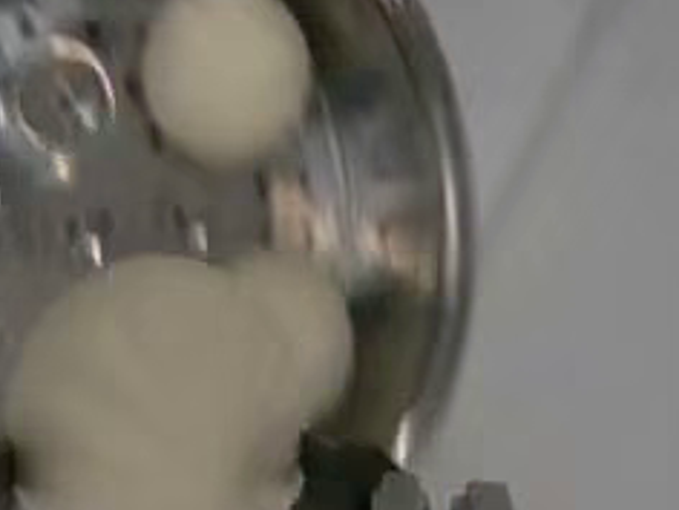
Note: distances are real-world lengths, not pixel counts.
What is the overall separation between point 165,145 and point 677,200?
49.0 centimetres

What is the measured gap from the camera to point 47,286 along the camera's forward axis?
1.195 ft

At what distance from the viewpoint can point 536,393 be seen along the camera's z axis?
2.397ft

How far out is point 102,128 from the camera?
382 mm

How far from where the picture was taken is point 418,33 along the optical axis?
15.83 inches

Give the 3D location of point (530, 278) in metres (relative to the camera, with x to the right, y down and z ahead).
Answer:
(0.130, 0.016, 0.724)

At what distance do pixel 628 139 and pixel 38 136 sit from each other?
20.05 inches

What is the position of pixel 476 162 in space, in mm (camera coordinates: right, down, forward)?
(94, -68, 734)

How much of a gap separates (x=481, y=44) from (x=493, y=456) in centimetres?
29.9

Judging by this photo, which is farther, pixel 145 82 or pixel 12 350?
pixel 145 82

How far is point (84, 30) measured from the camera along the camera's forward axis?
37.7 centimetres

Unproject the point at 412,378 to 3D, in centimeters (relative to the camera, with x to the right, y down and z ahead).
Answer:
(2.8, 5.1, 40.9)

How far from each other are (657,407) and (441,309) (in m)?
0.428

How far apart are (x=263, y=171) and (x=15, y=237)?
12.3cm

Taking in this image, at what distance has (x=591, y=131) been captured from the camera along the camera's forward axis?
2.523 ft

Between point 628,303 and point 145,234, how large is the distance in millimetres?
479

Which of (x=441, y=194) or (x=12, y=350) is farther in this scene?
(x=441, y=194)

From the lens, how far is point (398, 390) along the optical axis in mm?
409

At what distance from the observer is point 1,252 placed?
352 millimetres

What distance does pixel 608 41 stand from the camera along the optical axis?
2.653ft
